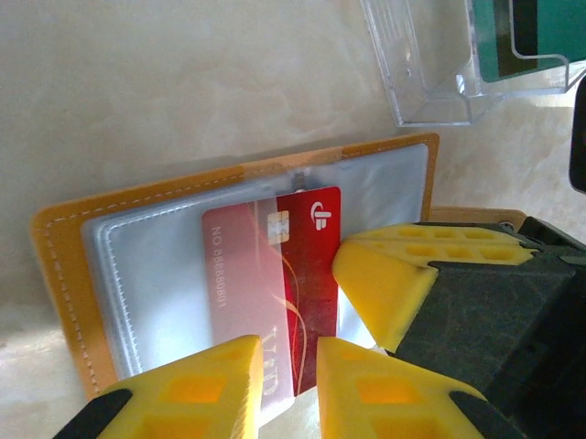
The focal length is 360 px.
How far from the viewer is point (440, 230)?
142 millimetres

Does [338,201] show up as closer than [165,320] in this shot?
No

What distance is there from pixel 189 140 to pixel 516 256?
0.107 m

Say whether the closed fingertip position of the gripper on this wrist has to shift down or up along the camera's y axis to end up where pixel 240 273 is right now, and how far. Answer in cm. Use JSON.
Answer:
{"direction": "up", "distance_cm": 1.8}

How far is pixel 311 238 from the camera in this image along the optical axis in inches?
5.12

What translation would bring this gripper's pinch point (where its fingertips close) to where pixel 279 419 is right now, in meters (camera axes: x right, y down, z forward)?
(-0.004, 0.056, 0.070)

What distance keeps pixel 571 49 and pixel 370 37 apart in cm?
7.0

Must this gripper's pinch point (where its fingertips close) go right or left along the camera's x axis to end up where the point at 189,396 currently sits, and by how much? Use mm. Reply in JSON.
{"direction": "left", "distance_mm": 20}

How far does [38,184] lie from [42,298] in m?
0.030

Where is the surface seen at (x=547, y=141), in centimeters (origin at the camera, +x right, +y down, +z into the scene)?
(19.6, -6.1, 26.8)

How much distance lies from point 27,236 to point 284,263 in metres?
0.075

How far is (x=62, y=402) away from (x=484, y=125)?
0.761ft

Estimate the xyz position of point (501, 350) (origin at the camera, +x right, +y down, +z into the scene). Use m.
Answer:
(0.063, 0.038, 0.105)

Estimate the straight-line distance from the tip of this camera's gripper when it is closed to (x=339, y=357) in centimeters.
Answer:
2.0

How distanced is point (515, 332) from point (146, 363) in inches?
4.22

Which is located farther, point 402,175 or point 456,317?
point 402,175

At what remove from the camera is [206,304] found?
11.2 centimetres

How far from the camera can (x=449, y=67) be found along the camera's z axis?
0.538 feet

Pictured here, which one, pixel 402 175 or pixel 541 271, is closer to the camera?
pixel 541 271

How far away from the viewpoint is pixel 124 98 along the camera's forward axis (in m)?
0.091

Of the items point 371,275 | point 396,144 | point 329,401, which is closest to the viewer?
point 329,401

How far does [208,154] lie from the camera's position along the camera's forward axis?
0.109 meters

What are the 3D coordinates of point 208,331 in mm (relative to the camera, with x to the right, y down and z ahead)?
(-25, 35, 115)

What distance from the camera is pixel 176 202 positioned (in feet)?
0.329

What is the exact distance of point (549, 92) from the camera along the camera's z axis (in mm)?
134

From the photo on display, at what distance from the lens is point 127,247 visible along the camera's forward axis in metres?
0.092

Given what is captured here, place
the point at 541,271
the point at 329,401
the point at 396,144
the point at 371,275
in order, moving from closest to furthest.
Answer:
1. the point at 329,401
2. the point at 541,271
3. the point at 371,275
4. the point at 396,144
